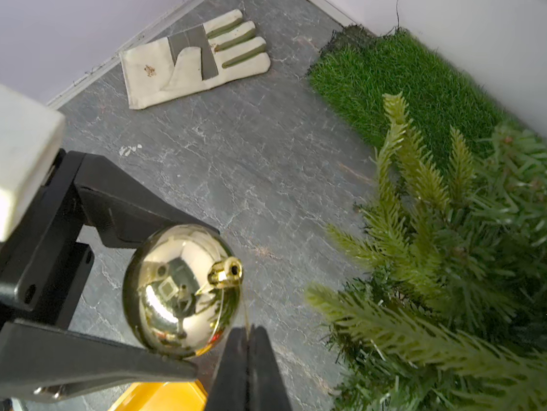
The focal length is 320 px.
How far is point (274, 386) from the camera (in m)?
0.070
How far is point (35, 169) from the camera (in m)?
0.085
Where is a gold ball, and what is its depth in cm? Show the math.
Position in the image: (184, 275)
Edges: (125, 275), (238, 304)
Span in pixels = √((238 - 125)² + (304 - 275)²) = 117 px
Real span ≈ 5.5 cm
Distance = focal length × real span / span in pixels = 320 × 5.5 / 117 = 15.0 cm
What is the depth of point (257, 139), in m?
0.519
